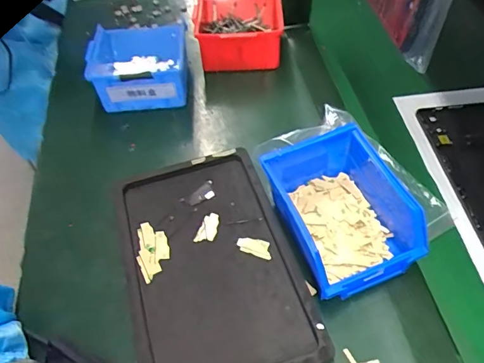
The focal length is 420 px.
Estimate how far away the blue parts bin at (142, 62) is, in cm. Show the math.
Endpoints: (84, 68), (187, 68)
Real span ≈ 14.9 cm
Apparent span = 187 - 84 = 103 px
Depth = focal length × real span / apparent span = 420 × 14.9 / 103 = 60.8 cm
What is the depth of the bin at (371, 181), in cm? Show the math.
Endpoints: (312, 137), (382, 283)
Real span ≈ 15.8 cm
Apparent span = √((382 - 312)² + (283 - 137)²) = 162 px
Depth = focal length × real span / apparent span = 420 × 15.8 / 162 = 41.0 cm
